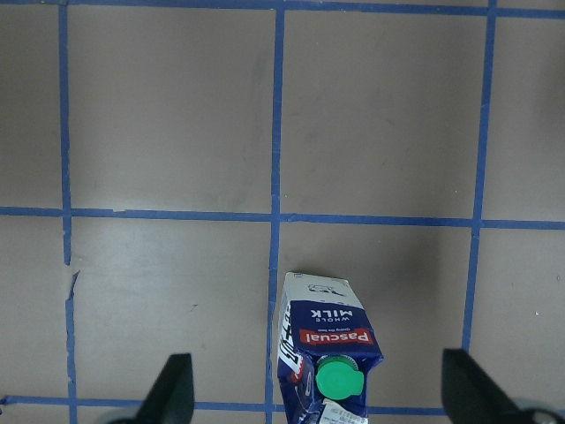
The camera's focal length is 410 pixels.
Estimate the camera's range to the spot at (467, 40).
Answer: 45.5 cm.
From the viewpoint of this shot, is the spot at (2, 159) under 80 cm away? Write 1 for yes and 0 for no.
Answer: 1
Find out if the spot at (398, 347) is farther than 39 cm from the camera
Write 1 for yes and 0 for no.
Answer: 1
Camera distance of the spot at (42, 339)?
Answer: 49.8 cm.
